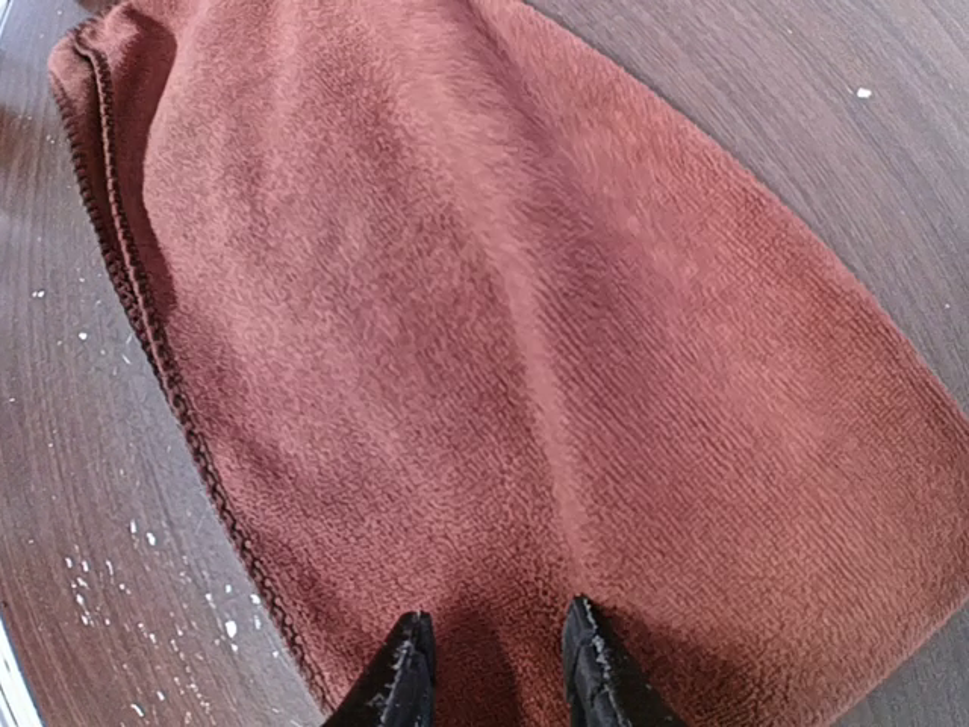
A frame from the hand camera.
What translation, sideways and vertical only, points the jaws at the rust towel seen at (500, 355)? Roughly is fine. Answer: 0 centimetres left / 5 centimetres up
